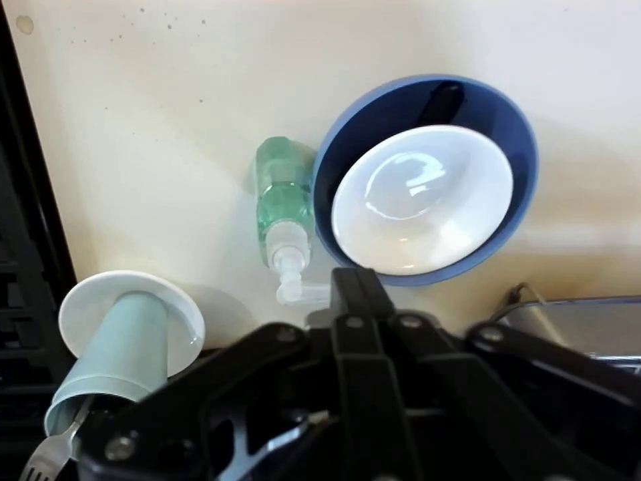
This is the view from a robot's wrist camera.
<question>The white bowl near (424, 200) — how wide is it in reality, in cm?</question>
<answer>13.8 cm</answer>
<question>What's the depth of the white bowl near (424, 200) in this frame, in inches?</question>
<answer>16.1 in</answer>
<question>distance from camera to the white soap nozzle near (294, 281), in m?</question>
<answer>0.300 m</answer>
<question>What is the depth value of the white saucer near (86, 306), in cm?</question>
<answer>47.0 cm</answer>
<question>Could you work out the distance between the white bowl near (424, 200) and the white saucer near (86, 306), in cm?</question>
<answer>32.5 cm</answer>
